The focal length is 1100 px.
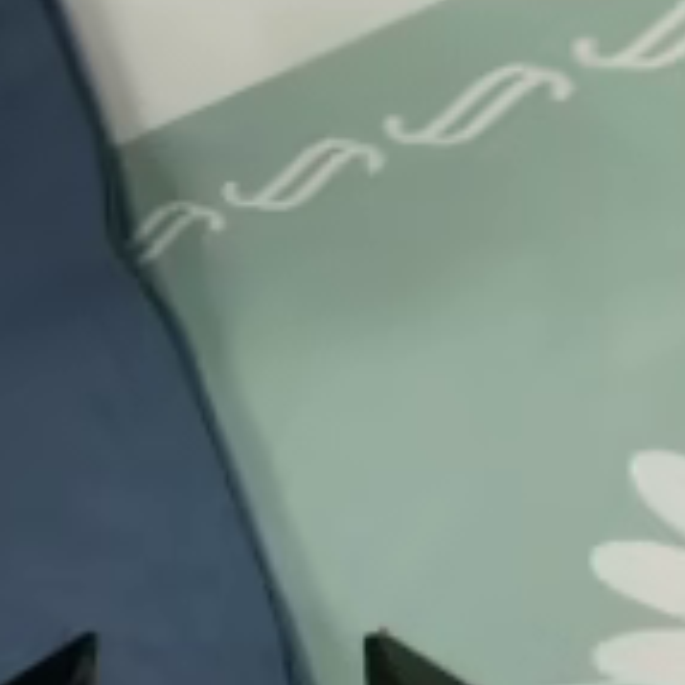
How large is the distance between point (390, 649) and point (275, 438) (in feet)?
0.25

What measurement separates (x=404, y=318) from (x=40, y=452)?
0.10m

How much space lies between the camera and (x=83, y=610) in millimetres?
277

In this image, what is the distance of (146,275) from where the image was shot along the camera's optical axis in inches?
9.76

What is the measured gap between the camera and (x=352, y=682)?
259 millimetres

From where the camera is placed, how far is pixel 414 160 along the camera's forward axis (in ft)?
0.75

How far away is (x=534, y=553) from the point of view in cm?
23.8

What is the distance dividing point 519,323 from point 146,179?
0.09 m

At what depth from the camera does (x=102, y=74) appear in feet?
0.78

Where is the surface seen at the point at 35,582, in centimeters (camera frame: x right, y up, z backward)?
(-8.1, -6.3, -27.9)

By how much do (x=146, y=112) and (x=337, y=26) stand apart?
0.149 feet

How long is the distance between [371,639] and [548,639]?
0.06 metres

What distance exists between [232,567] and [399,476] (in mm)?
48

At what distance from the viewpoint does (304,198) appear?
0.23m

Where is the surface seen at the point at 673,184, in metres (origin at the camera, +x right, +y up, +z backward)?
(0.060, 0.029, -0.215)

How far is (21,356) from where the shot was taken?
0.26m

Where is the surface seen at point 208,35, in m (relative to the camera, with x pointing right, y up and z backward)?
(-0.028, 0.063, -0.231)

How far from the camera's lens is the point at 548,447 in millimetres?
234
